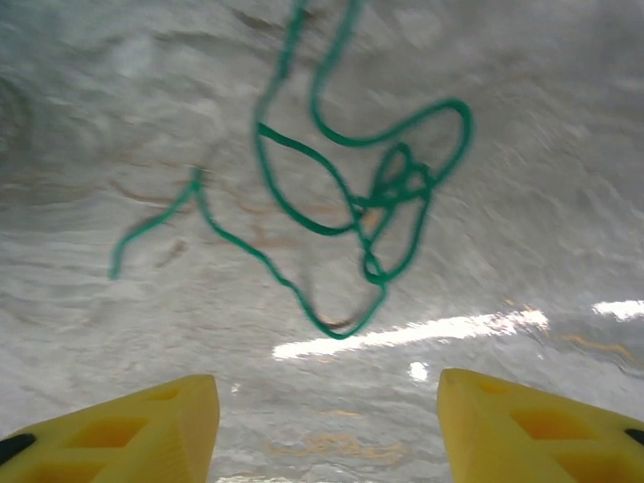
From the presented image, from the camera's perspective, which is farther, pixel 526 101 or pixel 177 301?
pixel 177 301

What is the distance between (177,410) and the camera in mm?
73

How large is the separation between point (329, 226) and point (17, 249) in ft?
0.66

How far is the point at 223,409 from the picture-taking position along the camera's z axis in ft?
0.69

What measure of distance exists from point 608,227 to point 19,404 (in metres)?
0.37

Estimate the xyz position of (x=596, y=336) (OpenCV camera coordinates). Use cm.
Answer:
(9.9, 3.4, 14.1)

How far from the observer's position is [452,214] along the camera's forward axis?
0.15 meters

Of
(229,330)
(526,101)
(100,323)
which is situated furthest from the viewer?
(100,323)

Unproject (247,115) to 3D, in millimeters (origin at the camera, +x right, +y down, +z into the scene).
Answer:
(-32, -53, 164)

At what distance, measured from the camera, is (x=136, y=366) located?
0.744 feet

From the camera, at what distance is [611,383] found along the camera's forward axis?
0.14 meters

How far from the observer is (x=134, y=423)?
71 millimetres

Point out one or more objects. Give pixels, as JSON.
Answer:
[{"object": "green cable", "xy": [347, 206]}]

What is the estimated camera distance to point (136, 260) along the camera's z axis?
0.675 feet

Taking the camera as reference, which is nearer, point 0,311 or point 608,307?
point 608,307

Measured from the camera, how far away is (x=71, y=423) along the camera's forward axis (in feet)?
0.23

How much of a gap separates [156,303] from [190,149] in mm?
86

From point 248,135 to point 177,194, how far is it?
0.158 feet
